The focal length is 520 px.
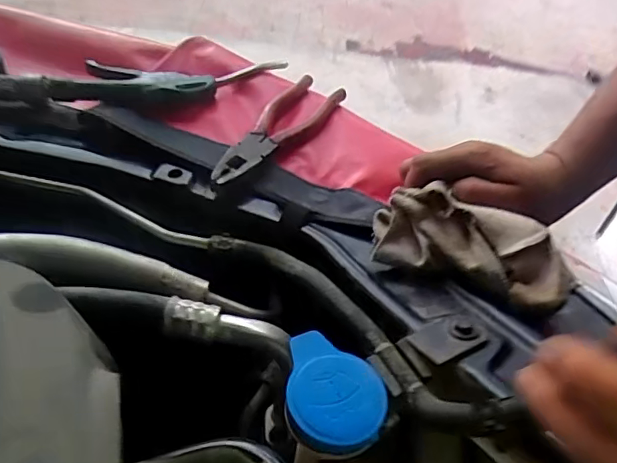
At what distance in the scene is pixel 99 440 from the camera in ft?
0.579

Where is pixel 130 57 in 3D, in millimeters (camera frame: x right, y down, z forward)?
(-186, -182, 544)

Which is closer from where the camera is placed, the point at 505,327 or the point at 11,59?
the point at 505,327

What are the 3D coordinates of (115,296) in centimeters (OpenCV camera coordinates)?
(-12.4, 4.1, 33.5)

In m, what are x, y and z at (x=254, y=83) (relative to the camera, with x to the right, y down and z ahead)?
(-0.054, -0.148, 0.522)

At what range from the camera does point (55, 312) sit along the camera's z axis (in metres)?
0.225

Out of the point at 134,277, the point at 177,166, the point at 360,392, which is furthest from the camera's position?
the point at 177,166

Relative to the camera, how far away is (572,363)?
0.159 metres

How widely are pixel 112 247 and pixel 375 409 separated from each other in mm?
216

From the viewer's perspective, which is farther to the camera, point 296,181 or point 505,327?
point 296,181

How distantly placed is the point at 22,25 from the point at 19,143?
0.594ft

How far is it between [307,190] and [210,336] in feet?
0.501

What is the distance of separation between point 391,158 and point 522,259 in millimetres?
172

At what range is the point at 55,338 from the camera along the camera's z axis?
216mm

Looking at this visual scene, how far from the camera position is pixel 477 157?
0.383 meters

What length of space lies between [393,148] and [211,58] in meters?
0.224

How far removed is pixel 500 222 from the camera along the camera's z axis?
340 millimetres

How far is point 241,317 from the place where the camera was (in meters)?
0.340

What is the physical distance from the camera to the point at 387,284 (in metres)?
0.349

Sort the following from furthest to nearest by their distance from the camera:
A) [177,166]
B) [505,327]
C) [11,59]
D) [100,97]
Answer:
[11,59] > [100,97] > [177,166] > [505,327]

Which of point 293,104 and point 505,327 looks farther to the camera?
point 293,104

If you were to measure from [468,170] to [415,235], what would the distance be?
7.1cm

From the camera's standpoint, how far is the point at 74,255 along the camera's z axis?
14.21 inches
